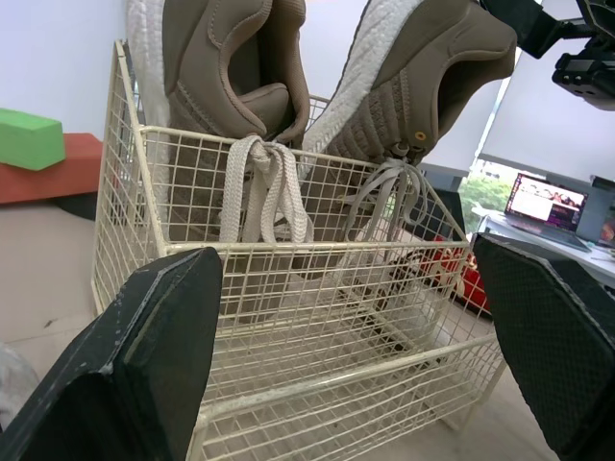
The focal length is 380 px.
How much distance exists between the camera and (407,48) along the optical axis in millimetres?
233

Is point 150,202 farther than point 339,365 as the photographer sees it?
No

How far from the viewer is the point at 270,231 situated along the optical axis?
0.212 metres

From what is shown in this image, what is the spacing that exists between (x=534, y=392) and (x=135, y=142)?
184mm

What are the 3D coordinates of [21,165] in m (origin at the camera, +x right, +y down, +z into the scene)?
(-0.307, -0.066, 0.395)

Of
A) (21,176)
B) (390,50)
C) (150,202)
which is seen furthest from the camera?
(21,176)

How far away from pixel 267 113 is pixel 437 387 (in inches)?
9.57

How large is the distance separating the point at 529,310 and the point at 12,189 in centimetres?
49.9

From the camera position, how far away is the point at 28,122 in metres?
0.397

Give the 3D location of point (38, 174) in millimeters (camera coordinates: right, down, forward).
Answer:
(-306, -60, 420)

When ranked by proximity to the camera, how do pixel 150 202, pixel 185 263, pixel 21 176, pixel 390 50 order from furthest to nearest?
pixel 21 176 > pixel 390 50 > pixel 150 202 > pixel 185 263

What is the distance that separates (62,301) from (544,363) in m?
0.339

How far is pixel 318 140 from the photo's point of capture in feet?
0.863

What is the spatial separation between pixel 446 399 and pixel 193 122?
27.3 centimetres

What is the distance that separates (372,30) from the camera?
9.45 inches

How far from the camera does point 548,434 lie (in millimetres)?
69

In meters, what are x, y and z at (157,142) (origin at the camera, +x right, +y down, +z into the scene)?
(-0.083, -0.046, 0.203)

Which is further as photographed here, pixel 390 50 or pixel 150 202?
pixel 390 50

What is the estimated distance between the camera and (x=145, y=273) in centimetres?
7.3

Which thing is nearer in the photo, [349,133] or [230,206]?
[230,206]

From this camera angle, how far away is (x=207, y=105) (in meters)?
0.201

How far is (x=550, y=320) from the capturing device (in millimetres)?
68
